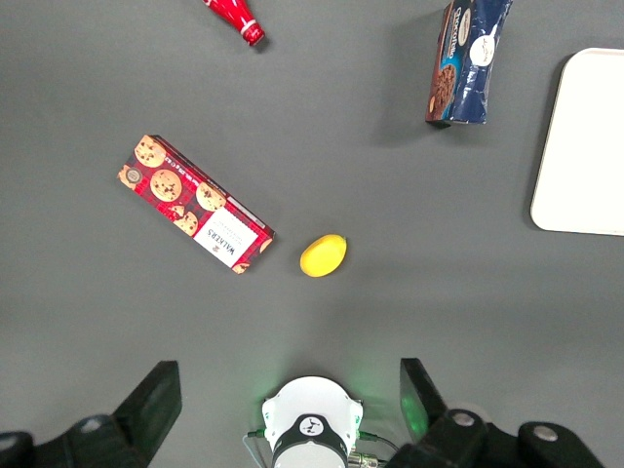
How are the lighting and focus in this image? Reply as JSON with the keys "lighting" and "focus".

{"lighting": "even, with soft shadows", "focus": "mostly sharp"}

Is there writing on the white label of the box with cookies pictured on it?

Yes, there is.

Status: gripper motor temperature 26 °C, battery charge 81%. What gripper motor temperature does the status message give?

The gripper motor temperature is given as 26 °C.

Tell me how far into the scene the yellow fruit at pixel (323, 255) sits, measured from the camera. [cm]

57.7 cm

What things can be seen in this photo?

A red cookie box, a lemon-like yellow object, a dark blue and brown package, part of a red bottle, a white rounded rectangular object, and parts of the robot gripper are on or above a grey surface.

